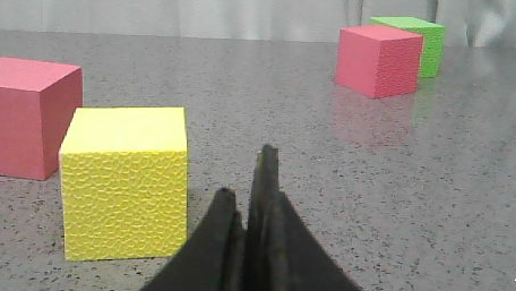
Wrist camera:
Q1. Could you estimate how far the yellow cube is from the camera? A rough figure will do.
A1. 10 inches, roughly.

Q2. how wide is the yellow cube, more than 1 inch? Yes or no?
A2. Yes.

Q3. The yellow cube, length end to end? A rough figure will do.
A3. It's about 3 inches long.

